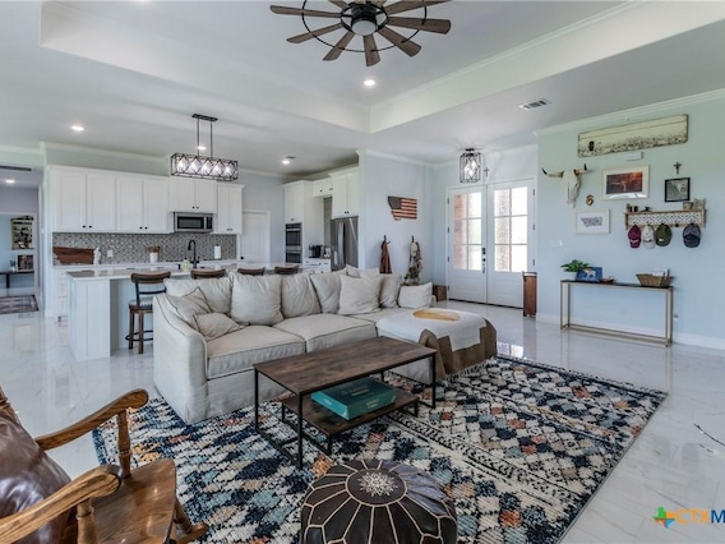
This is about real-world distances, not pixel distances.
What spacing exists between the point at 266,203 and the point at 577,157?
19.6 feet

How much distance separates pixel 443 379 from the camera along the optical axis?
339cm

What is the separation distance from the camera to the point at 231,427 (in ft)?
8.59

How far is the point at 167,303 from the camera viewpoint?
3.10m

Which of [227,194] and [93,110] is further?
[227,194]

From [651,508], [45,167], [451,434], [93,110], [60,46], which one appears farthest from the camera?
[45,167]

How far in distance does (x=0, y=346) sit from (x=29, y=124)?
2.93 meters

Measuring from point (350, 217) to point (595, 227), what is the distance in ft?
12.5

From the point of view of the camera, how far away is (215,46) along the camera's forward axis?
379 cm

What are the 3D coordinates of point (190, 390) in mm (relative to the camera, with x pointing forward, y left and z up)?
(2636, 1153, -791)

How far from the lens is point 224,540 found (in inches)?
64.0

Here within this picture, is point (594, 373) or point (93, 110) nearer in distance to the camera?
point (594, 373)

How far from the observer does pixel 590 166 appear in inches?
215

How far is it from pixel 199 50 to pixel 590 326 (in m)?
5.84

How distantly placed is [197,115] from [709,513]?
18.3ft

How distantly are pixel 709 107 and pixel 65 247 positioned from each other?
9.06m

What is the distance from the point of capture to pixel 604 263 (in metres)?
5.42

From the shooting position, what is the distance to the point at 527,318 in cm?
630

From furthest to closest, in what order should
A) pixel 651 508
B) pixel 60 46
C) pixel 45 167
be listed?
pixel 45 167, pixel 60 46, pixel 651 508

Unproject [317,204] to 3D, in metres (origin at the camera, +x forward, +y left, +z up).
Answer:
(8.45, 0.97, 1.43)

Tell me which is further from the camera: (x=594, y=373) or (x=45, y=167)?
(x=45, y=167)

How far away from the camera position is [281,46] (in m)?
3.83

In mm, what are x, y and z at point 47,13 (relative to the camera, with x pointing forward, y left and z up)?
(3062, 2473, 2030)
